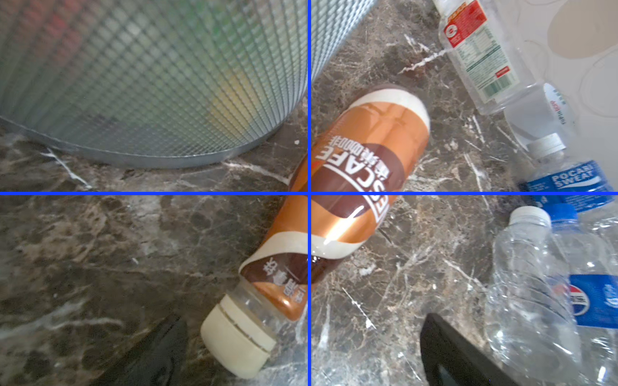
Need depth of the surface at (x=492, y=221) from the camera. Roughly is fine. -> ~267 millimetres
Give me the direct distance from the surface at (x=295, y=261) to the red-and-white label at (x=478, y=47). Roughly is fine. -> ~340 millimetres
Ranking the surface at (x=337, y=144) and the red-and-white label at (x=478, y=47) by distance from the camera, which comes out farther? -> the red-and-white label at (x=478, y=47)
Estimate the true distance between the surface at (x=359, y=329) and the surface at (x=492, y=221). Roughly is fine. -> ~207 millimetres
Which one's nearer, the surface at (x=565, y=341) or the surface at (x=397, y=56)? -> the surface at (x=565, y=341)
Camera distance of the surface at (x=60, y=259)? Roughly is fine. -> ~102 millimetres
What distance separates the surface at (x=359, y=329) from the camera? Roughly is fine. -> ~158 millimetres
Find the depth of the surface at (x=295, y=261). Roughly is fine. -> ~107 millimetres
